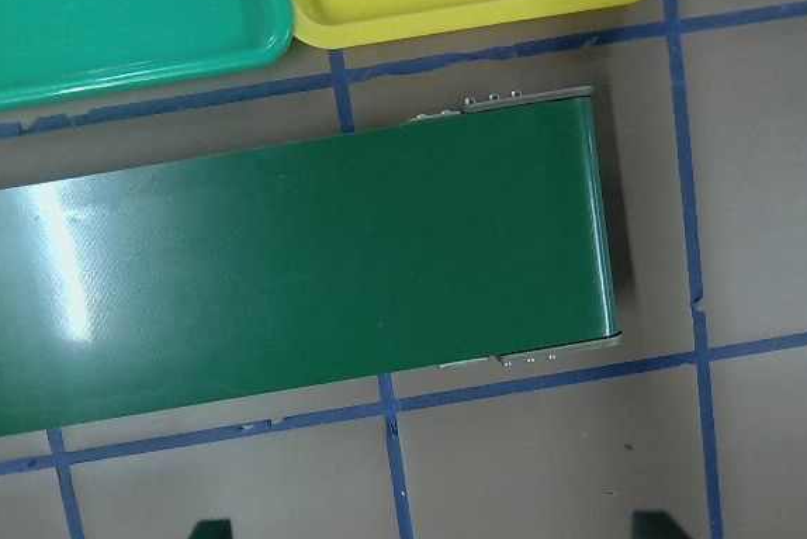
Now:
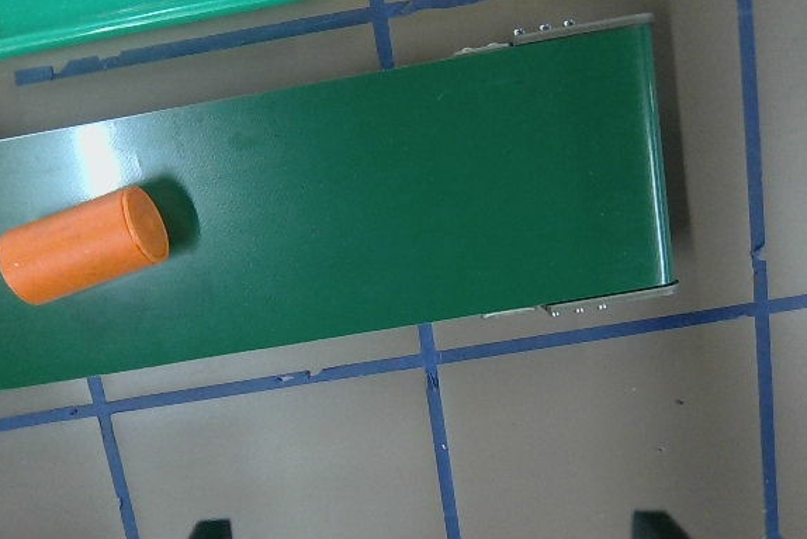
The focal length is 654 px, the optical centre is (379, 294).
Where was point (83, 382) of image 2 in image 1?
[42, 433]
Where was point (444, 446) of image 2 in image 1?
[404, 493]
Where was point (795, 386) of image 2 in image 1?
[735, 430]
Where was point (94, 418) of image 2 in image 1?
[53, 469]
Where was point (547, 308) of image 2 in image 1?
[500, 359]
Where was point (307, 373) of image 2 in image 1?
[268, 422]
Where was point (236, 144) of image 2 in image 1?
[202, 202]
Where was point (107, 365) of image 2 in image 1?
[62, 417]
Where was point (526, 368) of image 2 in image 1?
[482, 415]
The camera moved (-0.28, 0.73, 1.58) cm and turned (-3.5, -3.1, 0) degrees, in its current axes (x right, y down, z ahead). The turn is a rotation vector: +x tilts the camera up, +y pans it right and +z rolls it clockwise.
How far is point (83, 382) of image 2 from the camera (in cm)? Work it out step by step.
Match in image 1: (42, 433)
Lens distortion: small
Corrected for the turn = (42, 433) rotated by (3.5, 3.1, 0) degrees = (89, 389)
Parallax in y = 389 − 382 = 7 px, too small to triangulate
Estimated depth ≈ 48.0 cm
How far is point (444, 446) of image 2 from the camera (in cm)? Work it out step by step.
Match in image 1: (404, 493)
Lens distortion: small
Corrected for the turn = (404, 493) rotated by (3.5, 3.1, 0) degrees = (439, 451)
Parallax in x = 439 − 444 = -5 px, too small to triangulate
Estimated depth ≈ 48.4 cm
